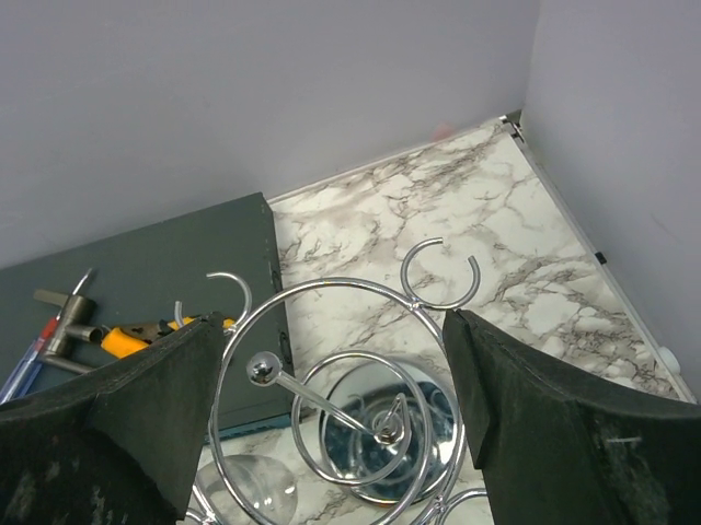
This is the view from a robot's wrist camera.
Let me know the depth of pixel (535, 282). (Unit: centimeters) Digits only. 47.9
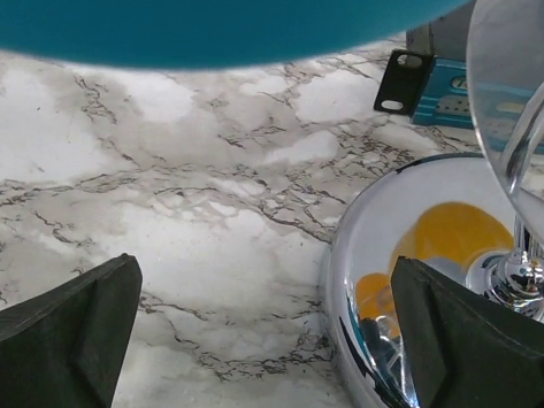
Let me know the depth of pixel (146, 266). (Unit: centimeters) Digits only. 20.3
